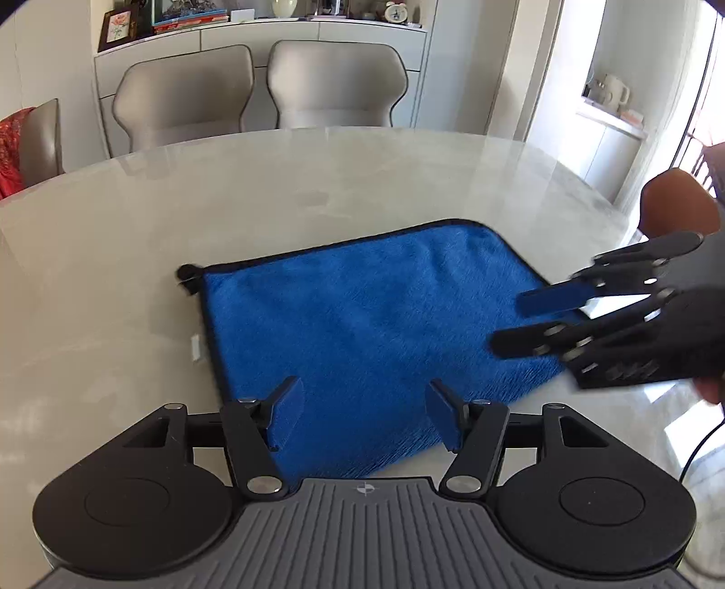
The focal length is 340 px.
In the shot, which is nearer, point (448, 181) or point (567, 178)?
point (448, 181)

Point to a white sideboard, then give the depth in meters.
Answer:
(263,32), 0.820 meters

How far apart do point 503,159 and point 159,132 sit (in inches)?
37.92

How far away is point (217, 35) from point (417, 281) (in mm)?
1153

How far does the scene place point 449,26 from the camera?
93.2 cm

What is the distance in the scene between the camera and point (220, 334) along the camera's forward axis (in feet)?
0.700

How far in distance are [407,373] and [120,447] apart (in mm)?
172

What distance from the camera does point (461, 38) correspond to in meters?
0.974

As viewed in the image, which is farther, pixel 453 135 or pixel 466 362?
pixel 453 135

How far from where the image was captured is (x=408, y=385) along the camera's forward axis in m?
0.204

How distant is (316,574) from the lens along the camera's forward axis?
3.8 centimetres

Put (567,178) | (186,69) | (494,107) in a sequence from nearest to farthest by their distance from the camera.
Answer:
1. (567,178)
2. (186,69)
3. (494,107)

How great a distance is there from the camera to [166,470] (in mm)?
57

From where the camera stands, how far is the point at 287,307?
235 mm

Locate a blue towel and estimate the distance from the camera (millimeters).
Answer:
(362,321), 234 millimeters

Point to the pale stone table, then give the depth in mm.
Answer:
[316,181], 387 mm

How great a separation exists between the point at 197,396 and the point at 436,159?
0.458 meters

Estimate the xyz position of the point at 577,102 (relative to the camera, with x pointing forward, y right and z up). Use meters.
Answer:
(1.016, 0.886, 0.858)

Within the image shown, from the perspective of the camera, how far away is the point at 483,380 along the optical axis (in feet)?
0.687

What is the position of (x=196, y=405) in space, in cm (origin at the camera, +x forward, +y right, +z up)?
(18.9, -10.5, -6.1)
